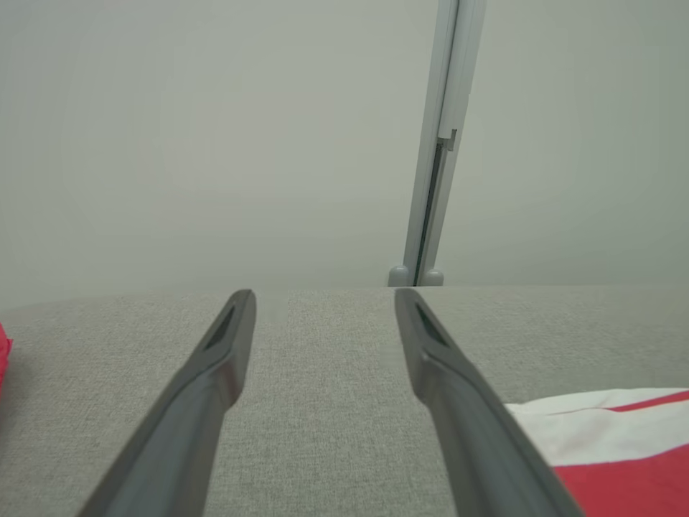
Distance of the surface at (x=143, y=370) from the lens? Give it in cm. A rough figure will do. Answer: approximately 26 cm
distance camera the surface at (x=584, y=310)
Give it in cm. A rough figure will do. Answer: approximately 37 cm
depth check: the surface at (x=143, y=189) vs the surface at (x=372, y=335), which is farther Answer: the surface at (x=143, y=189)
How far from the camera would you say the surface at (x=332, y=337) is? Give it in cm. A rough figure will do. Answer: approximately 30 cm
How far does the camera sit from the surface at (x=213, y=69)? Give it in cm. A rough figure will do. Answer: approximately 54 cm
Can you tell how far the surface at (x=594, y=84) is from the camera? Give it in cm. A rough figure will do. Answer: approximately 58 cm
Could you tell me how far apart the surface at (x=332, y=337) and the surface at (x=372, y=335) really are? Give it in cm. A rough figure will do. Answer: approximately 3 cm
